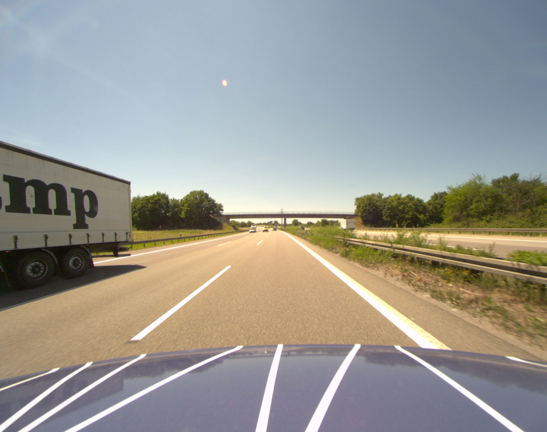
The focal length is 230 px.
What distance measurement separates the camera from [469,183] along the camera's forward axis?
39.1 m

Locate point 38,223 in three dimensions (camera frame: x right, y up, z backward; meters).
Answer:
(-6.96, -0.23, -7.04)

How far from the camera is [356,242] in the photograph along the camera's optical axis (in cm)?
1250

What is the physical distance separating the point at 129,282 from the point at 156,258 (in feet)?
21.6

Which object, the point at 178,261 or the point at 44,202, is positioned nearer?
the point at 44,202

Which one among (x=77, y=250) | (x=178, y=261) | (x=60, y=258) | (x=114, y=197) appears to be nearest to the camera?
(x=60, y=258)

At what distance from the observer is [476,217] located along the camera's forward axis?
4284 cm

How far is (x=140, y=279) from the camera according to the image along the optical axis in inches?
321

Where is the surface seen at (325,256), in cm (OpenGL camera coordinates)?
(279, -217, -1192)

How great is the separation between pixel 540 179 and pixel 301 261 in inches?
1545

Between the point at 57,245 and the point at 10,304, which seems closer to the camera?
the point at 10,304

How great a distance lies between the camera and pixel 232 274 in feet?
26.6

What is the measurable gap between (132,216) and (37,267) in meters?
4.66

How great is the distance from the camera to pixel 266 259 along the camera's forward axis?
11.7 meters

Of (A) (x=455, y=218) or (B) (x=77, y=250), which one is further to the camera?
(A) (x=455, y=218)

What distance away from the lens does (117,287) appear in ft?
22.9

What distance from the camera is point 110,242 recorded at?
984 centimetres

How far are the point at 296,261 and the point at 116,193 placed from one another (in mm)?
8615

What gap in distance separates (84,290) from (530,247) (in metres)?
22.1

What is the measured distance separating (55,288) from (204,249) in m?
12.2

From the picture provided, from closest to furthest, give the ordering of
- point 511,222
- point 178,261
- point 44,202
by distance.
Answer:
point 44,202 → point 178,261 → point 511,222

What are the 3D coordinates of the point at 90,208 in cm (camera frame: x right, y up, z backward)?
(-693, 26, -899)

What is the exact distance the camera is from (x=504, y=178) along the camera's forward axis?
45302 millimetres
